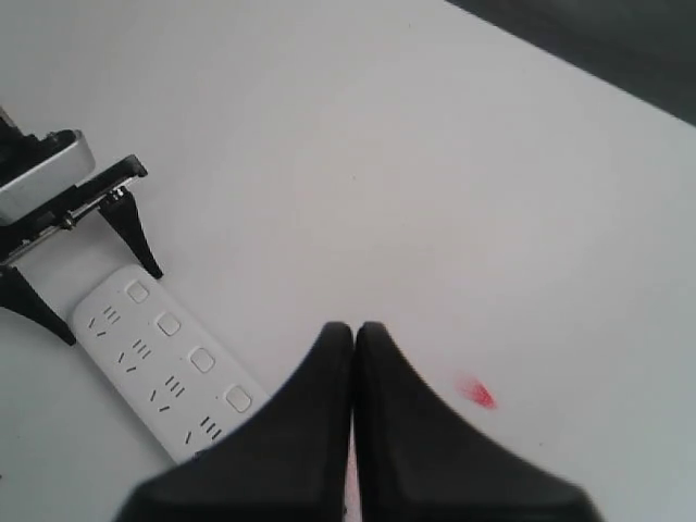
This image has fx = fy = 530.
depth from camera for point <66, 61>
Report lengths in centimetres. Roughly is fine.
61cm
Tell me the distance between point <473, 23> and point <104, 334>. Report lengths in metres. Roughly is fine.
0.45m
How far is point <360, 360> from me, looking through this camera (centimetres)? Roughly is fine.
10cm
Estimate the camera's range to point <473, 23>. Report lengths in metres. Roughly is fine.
0.55m
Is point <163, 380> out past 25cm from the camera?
yes
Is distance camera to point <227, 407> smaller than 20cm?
no
